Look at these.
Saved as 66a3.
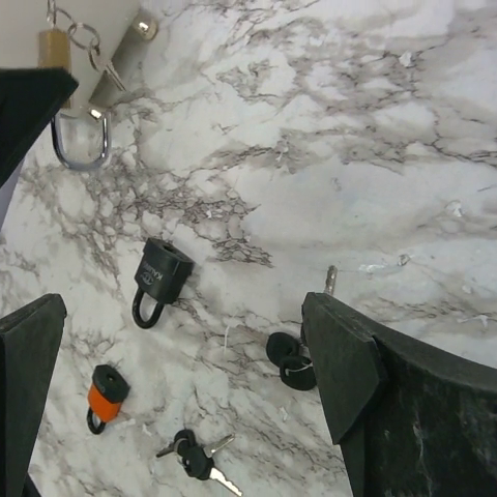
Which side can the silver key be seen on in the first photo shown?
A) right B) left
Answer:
B
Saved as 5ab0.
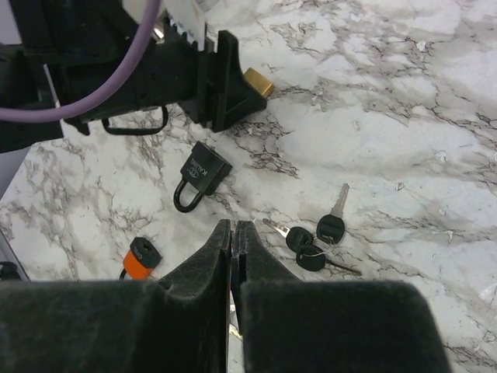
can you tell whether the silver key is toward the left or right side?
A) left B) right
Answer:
B
